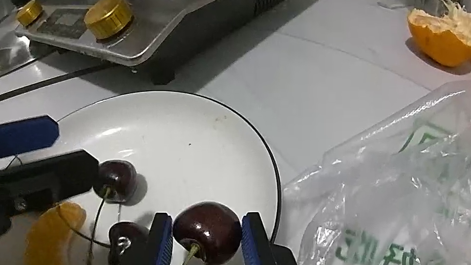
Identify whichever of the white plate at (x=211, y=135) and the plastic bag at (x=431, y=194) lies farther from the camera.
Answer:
The white plate
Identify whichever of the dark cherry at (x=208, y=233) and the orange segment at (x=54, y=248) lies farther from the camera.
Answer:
The orange segment
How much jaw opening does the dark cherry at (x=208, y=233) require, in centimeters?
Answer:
2.6 cm
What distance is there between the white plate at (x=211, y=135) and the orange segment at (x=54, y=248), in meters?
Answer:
0.120 m
